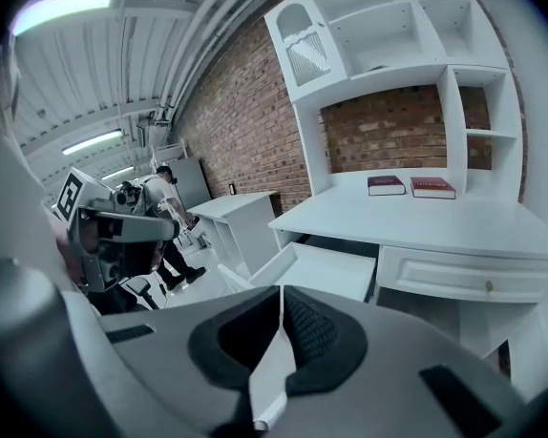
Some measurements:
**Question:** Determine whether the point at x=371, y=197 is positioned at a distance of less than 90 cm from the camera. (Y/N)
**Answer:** Y

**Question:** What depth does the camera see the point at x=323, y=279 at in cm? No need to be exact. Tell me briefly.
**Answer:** 49 cm from the camera.

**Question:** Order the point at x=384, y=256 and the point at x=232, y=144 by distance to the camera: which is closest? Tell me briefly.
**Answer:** the point at x=384, y=256

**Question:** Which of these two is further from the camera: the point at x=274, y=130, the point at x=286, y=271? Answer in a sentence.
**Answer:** The point at x=274, y=130 is the farther one.

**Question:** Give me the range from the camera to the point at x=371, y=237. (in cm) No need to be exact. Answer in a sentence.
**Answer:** It's about 32 cm away.

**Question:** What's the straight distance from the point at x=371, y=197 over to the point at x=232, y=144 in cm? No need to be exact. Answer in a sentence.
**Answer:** The distance is about 162 cm.

